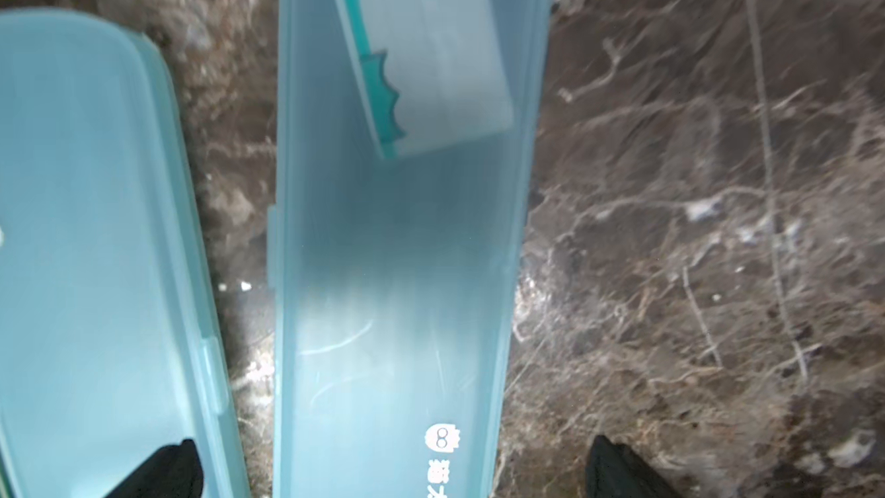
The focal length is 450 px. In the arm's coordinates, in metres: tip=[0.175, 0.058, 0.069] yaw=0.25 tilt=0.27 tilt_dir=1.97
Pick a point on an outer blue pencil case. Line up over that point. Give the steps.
Outer blue pencil case: pixel (405, 247)
Going straight down, the gripper lands at: (397, 332)
Error right in the image ≈ 0.002 m
Error up in the image ≈ 0.027 m
Image right, in the arm's axes = (cos(yaw), sin(yaw)) = (cos(0.25), sin(0.25)) = (0.969, 0.247)
Image up, in the arm's axes = (-sin(yaw), cos(yaw)) = (-0.247, 0.969)
Move = error right × image right + error up × image up = 0.002 × (0.969, 0.247) + 0.027 × (-0.247, 0.969) = (-0.005, 0.027) m
Goal = tip + move = (0.175, 0.058) + (-0.005, 0.027) = (0.170, 0.085) m
Length of the move = √((-0.005)² + 0.027²) = 0.027 m
Lined up already (within 0.02 m)? 0.027 ≥ 0.02, so no
